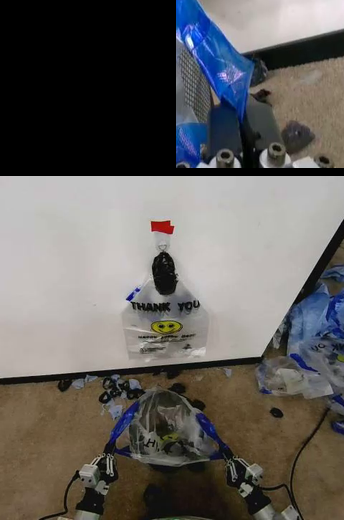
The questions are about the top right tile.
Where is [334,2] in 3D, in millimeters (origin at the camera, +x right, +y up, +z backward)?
(159, 133, -521)

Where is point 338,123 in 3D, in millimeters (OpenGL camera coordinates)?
(139, -55, -427)

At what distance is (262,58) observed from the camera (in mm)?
589

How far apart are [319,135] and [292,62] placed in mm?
203

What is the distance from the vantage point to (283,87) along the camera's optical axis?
21.29 inches

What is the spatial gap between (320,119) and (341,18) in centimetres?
19.7

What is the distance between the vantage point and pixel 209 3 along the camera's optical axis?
1.778 ft

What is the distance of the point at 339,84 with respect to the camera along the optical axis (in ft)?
1.644

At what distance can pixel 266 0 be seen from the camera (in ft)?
1.750

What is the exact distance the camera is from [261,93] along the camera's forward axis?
52.8 centimetres

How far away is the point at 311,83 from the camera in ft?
1.718

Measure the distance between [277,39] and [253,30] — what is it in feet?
0.201

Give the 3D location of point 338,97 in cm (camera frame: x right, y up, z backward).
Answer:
(15.4, -2.1, -47.6)

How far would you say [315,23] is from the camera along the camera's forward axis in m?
0.546

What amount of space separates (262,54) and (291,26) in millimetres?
86

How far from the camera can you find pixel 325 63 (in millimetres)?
564
